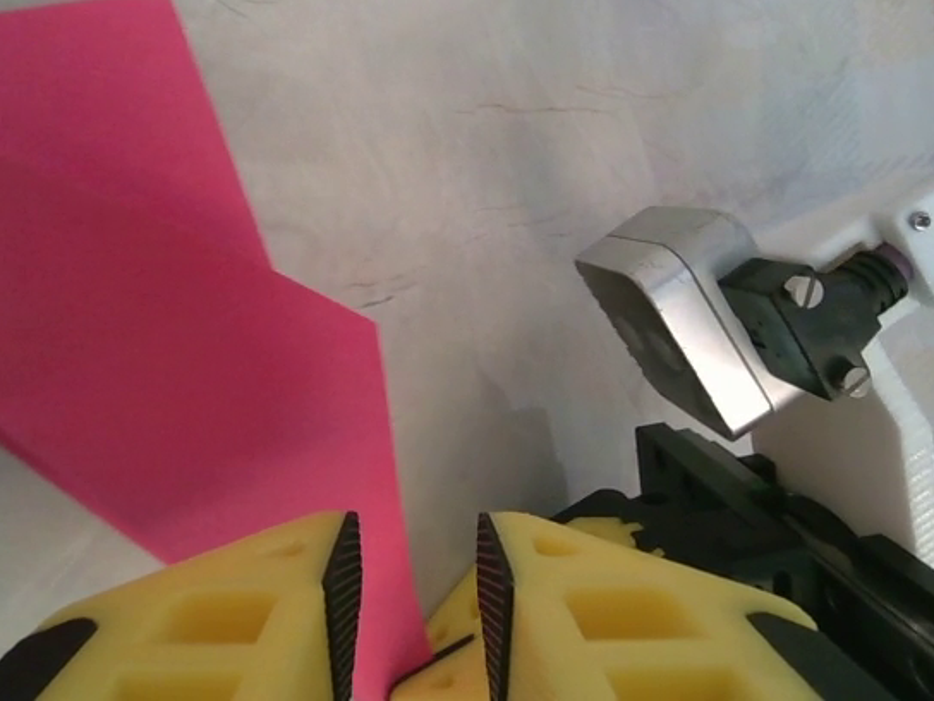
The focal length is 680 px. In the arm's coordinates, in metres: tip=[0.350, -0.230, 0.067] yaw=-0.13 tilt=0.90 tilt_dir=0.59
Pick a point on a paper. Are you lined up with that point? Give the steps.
Paper: pixel (97, 323)
Going straight down, the gripper lands at: (244, 494)
Error right in the image ≈ -0.028 m
Error up in the image ≈ 0.032 m
Image right, in the arm's axes = (cos(yaw), sin(yaw)) = (cos(-0.13), sin(-0.13)) = (0.992, -0.130)
Image up, in the arm's axes = (-sin(yaw), cos(yaw)) = (0.130, 0.992)
Move = error right * image right + error up * image up = -0.028 * (0.992, -0.130) + 0.032 * (0.130, 0.992) = (-0.024, 0.035) m
Target = tip + move = (0.350, -0.230) + (-0.024, 0.035) = (0.326, -0.195) m
Distance to move = sqrt((-0.024)^2 + 0.035^2) = 0.042 m
Lined up (within 0.02 m)? 0.042 >= 0.02, so no
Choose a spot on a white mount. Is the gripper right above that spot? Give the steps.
White mount: pixel (861, 452)
Going straight down, the gripper lands at: (244, 494)
Error right in the image ≈ 0.088 m
Error up in the image ≈ 0.005 m
Image right, in the arm's axes = (cos(yaw), sin(yaw)) = (cos(-0.13), sin(-0.13)) = (0.992, -0.130)
Image up, in the arm's axes = (-sin(yaw), cos(yaw)) = (0.130, 0.992)
Move = error right * image right + error up * image up = 0.088 * (0.992, -0.130) + 0.005 * (0.130, 0.992) = (0.088, -0.006) m
Target = tip + move = (0.350, -0.230) + (0.088, -0.006) = (0.438, -0.236) m
Distance to move = sqrt(0.088^2 + (-0.006)^2) = 0.088 m
Lined up (within 0.02 m)? 0.088 >= 0.02, so no
